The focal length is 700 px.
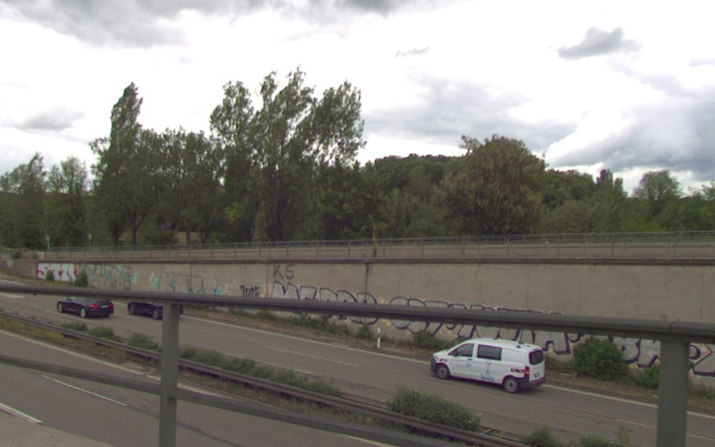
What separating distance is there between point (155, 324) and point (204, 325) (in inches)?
121

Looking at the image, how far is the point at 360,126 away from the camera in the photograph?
70.4 m

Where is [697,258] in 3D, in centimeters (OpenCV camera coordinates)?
(1418, 145, 3113)

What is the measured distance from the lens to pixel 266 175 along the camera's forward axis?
62313 millimetres

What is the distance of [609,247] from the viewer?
3975 cm

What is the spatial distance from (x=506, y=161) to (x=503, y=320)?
562 inches

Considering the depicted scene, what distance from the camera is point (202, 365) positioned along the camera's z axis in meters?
27.8

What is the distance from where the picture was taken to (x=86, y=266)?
59.8 m

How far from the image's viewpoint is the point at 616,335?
33.1 meters

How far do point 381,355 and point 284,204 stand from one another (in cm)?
3601

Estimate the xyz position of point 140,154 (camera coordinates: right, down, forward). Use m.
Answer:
(-20.27, -6.24, 63.61)

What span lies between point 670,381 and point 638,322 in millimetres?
2722

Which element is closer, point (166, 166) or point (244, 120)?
point (166, 166)

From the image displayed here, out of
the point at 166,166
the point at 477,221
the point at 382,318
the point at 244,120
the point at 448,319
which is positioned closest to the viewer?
the point at 448,319

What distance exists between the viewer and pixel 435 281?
38554 millimetres

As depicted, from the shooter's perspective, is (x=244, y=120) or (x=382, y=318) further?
(x=244, y=120)

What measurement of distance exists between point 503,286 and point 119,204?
43759 millimetres

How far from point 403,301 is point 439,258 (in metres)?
3.27

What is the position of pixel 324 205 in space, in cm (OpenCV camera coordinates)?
(-268, -137, 5487)

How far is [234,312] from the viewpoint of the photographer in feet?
156

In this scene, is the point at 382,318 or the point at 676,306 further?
the point at 382,318

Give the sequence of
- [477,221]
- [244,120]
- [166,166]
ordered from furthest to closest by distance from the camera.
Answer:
[244,120] > [166,166] > [477,221]

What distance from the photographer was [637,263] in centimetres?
3249
